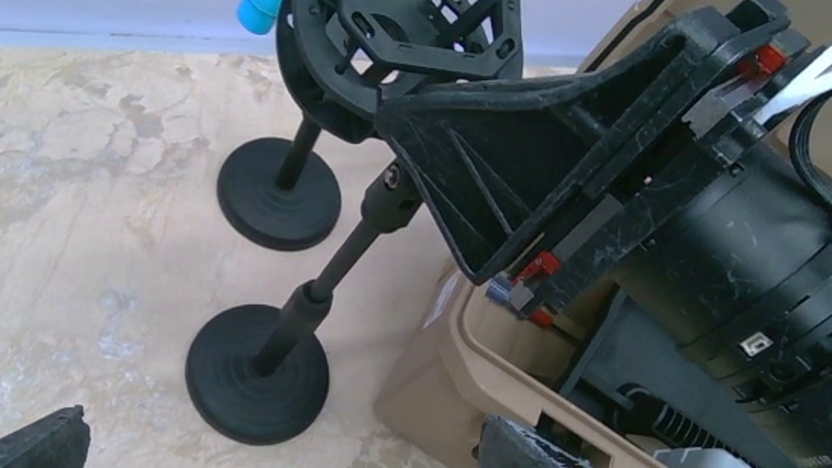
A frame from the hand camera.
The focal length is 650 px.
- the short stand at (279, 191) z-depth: 0.56 m
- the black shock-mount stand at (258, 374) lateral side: left
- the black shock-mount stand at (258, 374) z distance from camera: 0.49 m
